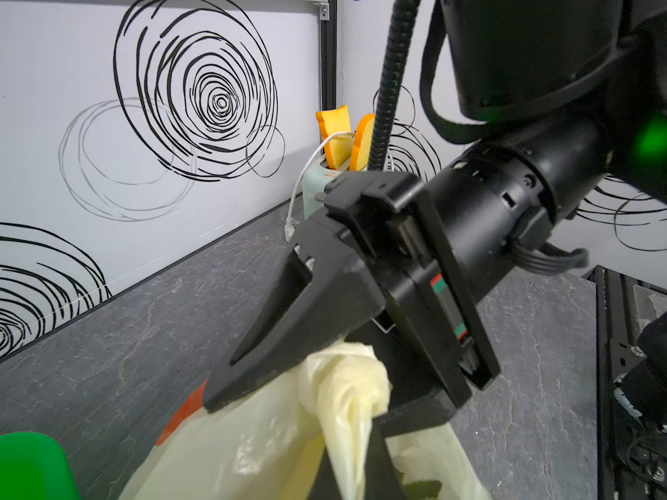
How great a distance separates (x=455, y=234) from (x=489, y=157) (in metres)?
0.042

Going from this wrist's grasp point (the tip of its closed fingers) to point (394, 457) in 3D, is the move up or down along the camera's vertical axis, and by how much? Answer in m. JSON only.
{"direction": "down", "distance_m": 0.061}

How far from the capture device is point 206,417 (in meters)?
0.111

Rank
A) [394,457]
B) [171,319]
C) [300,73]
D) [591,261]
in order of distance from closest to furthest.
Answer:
1. [394,457]
2. [171,319]
3. [591,261]
4. [300,73]

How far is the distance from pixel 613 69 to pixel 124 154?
61.0 centimetres

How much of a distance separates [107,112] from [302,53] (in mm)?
439

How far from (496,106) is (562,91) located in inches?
0.83

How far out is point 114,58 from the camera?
44.4 cm

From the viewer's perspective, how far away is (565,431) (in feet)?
1.092

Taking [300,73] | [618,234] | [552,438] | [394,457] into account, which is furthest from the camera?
[300,73]

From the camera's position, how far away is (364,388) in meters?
0.086

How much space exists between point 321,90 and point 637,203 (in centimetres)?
74.7

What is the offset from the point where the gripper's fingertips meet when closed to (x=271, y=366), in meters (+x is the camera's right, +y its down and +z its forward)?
(-0.029, -0.013, 0.007)

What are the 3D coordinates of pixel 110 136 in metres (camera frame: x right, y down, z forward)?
(-0.353, -0.170, 0.476)

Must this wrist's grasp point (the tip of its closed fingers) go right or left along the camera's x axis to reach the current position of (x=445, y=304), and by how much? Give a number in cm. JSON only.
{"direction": "right", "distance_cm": 3.5}

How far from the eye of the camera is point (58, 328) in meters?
0.475

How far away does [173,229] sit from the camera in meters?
0.602

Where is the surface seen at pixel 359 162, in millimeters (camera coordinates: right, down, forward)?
(51, -153, 521)

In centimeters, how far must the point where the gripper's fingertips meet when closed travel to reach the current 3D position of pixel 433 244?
6.0

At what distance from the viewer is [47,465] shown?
24.7cm

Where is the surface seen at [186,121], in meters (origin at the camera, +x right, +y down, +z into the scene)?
(-0.274, -0.228, 0.554)

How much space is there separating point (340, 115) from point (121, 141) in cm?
38.3

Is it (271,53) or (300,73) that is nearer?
(271,53)

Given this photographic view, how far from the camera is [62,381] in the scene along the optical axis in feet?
1.321

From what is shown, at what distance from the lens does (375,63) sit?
0.683m

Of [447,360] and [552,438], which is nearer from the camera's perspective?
[447,360]
